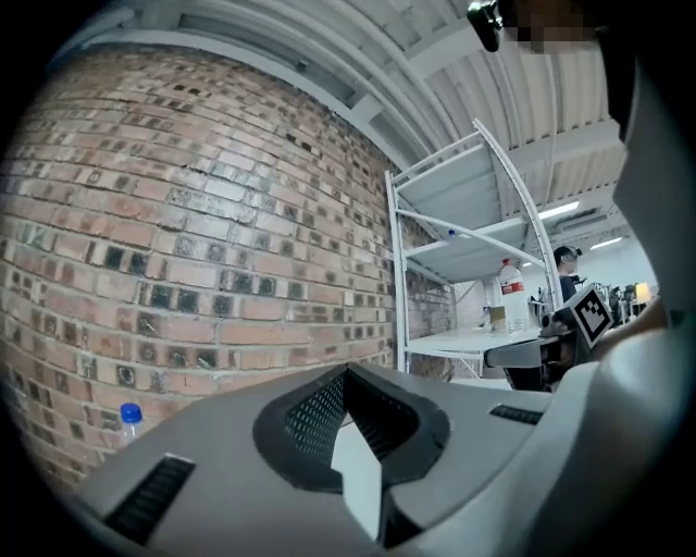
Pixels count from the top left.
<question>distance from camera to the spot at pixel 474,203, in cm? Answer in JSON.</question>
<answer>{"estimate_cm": 92.0}</answer>
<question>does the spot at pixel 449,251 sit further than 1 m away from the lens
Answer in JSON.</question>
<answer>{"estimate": false}</answer>
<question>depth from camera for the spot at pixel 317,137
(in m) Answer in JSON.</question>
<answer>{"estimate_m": 0.639}</answer>
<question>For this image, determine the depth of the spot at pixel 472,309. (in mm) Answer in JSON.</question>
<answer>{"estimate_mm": 2319}</answer>
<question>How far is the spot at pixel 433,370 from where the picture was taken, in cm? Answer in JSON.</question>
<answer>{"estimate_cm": 94.9}</answer>
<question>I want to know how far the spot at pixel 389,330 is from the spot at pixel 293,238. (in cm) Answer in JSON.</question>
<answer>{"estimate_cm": 55.1}</answer>
